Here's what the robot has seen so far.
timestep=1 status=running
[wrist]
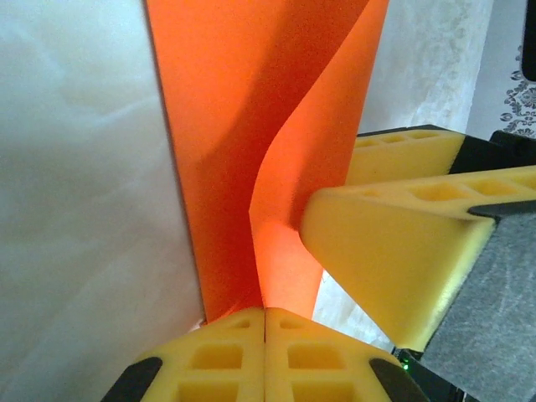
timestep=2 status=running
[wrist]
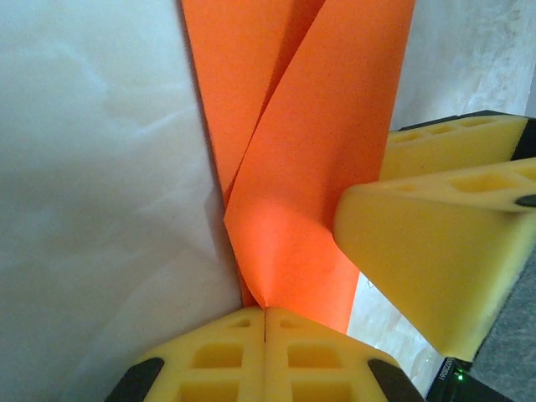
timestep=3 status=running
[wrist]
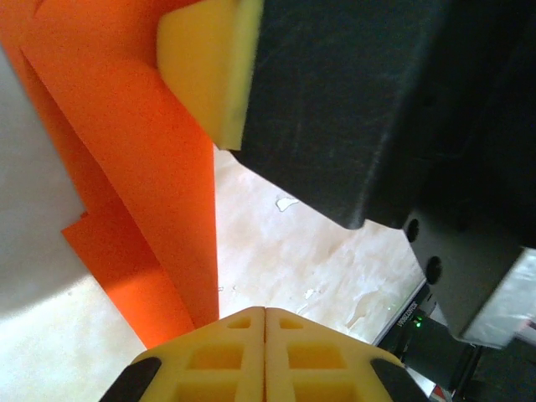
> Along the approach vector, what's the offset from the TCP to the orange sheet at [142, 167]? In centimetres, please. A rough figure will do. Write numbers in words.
Two centimetres.
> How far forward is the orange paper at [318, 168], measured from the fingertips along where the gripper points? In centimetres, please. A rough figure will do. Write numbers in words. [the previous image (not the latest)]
One centimetre.
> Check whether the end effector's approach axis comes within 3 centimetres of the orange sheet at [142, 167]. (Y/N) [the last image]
N.
